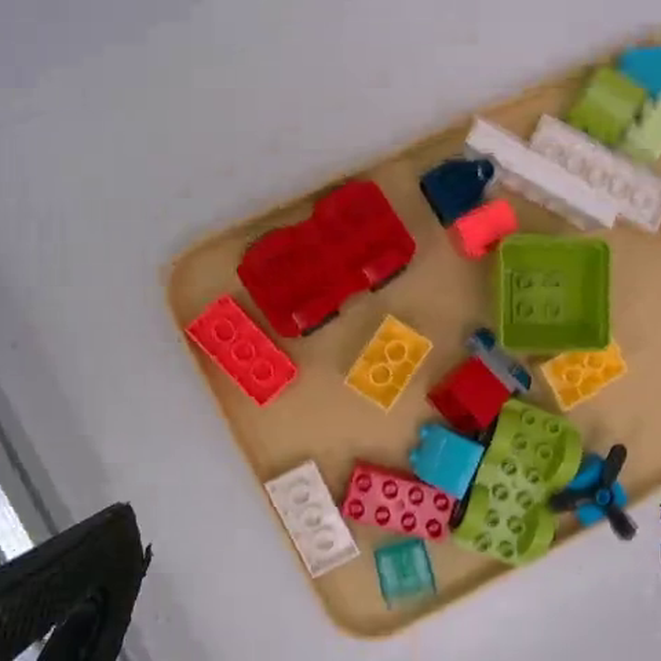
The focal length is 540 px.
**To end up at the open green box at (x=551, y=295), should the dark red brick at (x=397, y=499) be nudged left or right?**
right

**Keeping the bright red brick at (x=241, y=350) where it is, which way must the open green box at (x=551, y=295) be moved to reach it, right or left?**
left

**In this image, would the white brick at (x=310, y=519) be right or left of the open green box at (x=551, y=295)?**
left

